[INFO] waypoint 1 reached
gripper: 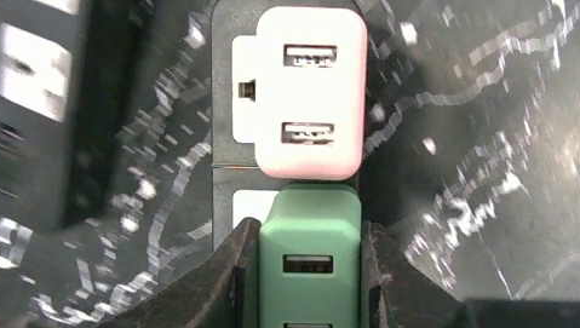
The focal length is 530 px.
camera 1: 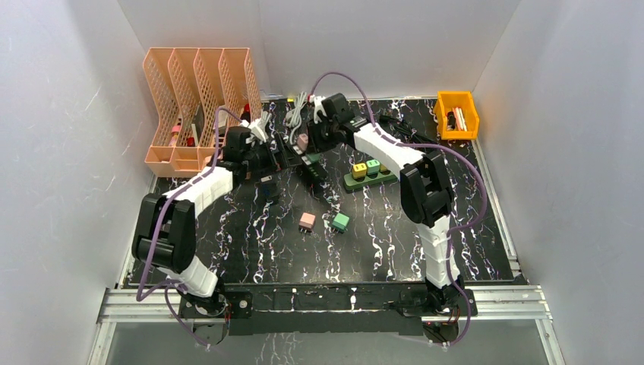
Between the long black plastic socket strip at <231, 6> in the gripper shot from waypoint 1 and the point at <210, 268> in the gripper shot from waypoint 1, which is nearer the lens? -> The point at <210, 268> in the gripper shot from waypoint 1
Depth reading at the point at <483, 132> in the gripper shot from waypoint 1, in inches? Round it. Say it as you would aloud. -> Eight inches
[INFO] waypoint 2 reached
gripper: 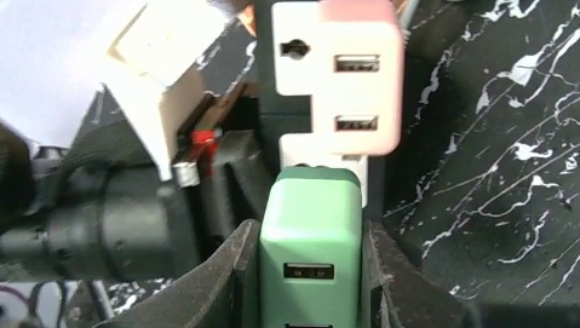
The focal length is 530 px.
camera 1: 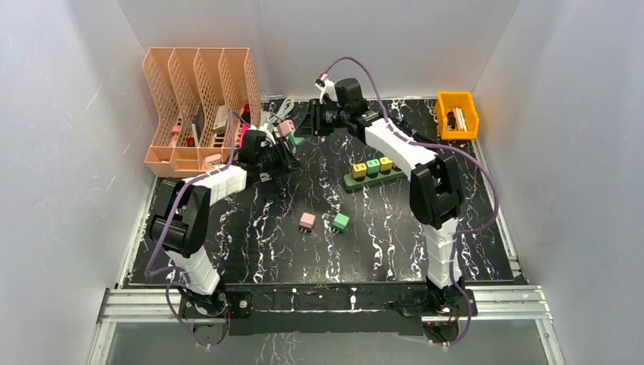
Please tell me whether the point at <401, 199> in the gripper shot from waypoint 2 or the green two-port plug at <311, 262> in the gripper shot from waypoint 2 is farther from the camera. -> The point at <401, 199> in the gripper shot from waypoint 2
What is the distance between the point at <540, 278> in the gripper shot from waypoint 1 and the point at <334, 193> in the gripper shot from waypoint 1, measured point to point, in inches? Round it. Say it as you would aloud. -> Five inches
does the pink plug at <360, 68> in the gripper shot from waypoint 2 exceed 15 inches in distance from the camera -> No
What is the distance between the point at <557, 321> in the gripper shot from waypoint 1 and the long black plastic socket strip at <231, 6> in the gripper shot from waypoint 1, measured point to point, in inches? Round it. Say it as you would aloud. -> Six inches
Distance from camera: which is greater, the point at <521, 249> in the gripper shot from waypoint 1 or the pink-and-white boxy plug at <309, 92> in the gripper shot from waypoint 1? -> The point at <521, 249> in the gripper shot from waypoint 1
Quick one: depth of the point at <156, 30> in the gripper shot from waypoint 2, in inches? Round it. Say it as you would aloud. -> Seven inches
